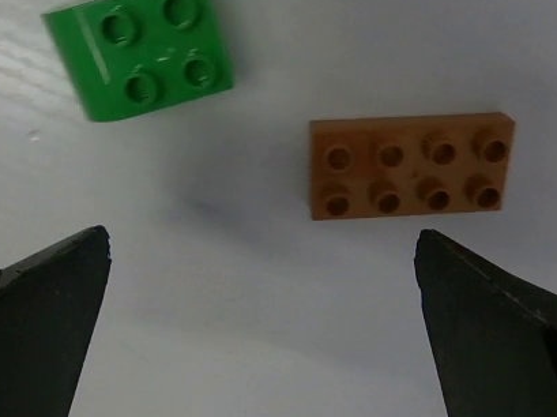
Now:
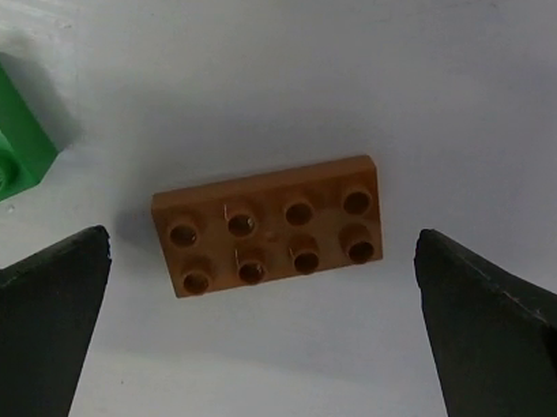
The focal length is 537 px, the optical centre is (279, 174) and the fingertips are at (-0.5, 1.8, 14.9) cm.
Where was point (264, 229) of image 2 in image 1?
[408, 164]
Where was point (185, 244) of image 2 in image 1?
[338, 167]
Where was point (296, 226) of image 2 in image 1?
[438, 166]
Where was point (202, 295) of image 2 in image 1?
[339, 219]
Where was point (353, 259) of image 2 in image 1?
[480, 205]
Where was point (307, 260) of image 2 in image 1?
[440, 199]
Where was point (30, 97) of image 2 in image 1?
[228, 15]
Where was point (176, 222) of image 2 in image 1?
[336, 145]
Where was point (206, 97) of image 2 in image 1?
[378, 39]
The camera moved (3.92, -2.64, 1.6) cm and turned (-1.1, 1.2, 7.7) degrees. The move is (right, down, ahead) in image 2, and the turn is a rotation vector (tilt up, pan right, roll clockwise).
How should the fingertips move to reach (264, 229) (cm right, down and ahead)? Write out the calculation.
In image 1: (408, 164)
Lens distortion: small
With the camera's turn undone = (408, 164) rotated by (1.1, -1.2, -7.7) degrees = (393, 137)
Parallax in x = 393 - 264 = 129 px
Pixels from centre = 393 - 279 = 114 px
Depth = (focal length * move right - pixels from centre * move ahead) / parallax = (537 * 3.92 - 114 * 1.6) / 129 = (2105.04 - 182.4) / 129 = 1922.64 / 129 = 14.9 cm
Right of the camera = (x - centre x) * depth / focal length = (264 - 279) * 14.9 / 537 = -0.4 cm
Down from the camera = (y - centre y) * depth / focal length = (229 - 174) * 14.9 / 537 = 1.5 cm
Offset = (right, down, depth) - fingertips = (-0.4, 1.5, 14.9) - (-0.5, 1.8, 14.9) = (0.1, -0.3, 0.0) cm
Is that point where the fingertips would close? yes
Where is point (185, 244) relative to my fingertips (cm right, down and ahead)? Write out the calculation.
In image 1: (338, 167)
Lens distortion: small
With the camera's turn undone = (338, 167) rotated by (1.1, -1.2, -7.7) degrees = (325, 150)
Parallax in x = 325 - 185 = 140 px
Pixels from centre = 325 - 279 = 46 px
Depth = (focal length * move right - pixels from centre * move ahead) / parallax = (537 * 3.92 - 46 * 1.6) / 140 = (2105.04 - 73.6) / 140 = 2031.44 / 140 = 14.5 cm
Right of the camera = (x - centre x) * depth / focal length = (185 - 279) * 14.5 / 537 = -2.5 cm
Down from the camera = (y - centre y) * depth / focal length = (244 - 174) * 14.5 / 537 = 1.9 cm
Offset = (right, down, depth) - fingertips = (-2.5, 1.9, 14.5) - (-0.5, 1.8, 14.9) = (-2.0, 0.1, -0.4) cm
Is that point where the fingertips would close? maybe
